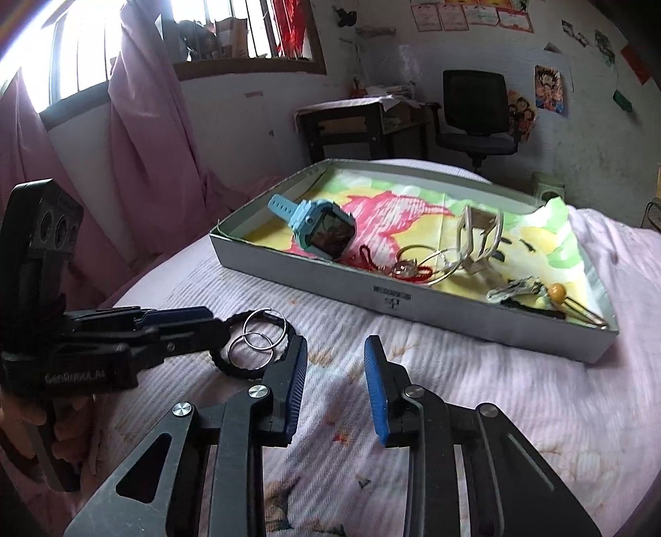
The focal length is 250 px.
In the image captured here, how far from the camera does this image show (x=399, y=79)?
1446mm

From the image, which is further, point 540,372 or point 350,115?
point 350,115

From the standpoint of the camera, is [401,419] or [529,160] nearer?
[401,419]

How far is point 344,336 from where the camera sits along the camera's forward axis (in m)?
0.155

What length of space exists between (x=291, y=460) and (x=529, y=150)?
2.208 meters

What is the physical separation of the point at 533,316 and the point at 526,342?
2.3cm

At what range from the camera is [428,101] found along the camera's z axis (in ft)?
4.749

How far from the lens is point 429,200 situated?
0.305 meters

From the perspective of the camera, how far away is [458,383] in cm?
12.3

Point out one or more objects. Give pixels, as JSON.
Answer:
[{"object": "hair tie", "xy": [231, 368]}]

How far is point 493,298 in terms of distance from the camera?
0.550ft

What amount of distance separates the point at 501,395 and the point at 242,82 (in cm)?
108.4

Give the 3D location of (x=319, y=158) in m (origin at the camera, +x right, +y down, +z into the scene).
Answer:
(-0.061, -0.555, 1.073)

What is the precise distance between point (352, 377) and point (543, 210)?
33.6 cm

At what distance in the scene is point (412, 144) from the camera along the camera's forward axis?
176.0cm

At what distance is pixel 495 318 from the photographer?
128 millimetres

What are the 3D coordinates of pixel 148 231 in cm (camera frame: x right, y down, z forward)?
(-47.0, -12.1, 51.6)

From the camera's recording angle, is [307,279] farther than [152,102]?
No
